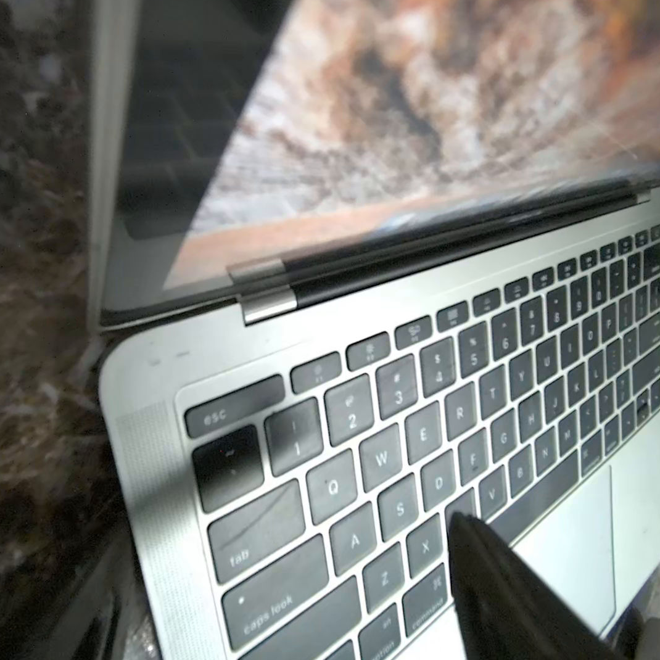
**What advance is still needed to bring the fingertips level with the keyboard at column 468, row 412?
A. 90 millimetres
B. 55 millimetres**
B

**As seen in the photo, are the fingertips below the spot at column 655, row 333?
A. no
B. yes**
B

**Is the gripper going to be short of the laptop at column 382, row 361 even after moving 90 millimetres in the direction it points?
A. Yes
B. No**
B

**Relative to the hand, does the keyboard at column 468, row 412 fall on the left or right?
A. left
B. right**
B

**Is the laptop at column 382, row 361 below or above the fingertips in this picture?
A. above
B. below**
A

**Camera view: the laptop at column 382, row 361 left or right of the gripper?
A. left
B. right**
B

